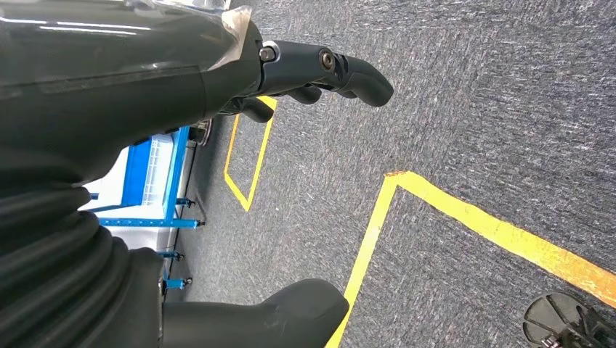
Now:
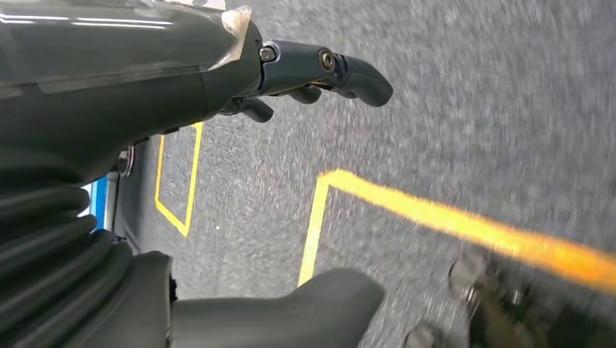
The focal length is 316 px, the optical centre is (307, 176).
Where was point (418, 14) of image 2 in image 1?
out of view
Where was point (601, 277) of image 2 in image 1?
out of view
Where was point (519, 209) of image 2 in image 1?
out of view
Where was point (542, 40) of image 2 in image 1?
out of view
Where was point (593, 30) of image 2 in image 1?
out of view
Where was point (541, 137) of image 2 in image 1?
out of view
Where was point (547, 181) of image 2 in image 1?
out of view
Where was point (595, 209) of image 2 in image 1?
out of view
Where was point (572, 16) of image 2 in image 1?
out of view
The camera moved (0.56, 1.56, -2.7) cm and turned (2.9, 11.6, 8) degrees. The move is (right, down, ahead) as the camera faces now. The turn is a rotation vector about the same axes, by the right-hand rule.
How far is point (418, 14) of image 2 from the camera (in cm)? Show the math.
In image 1: out of view, so can't triangulate
Depth ~ 52.3 cm
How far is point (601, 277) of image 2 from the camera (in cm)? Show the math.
In image 1: out of view, so can't triangulate
Depth ~ 37.1 cm
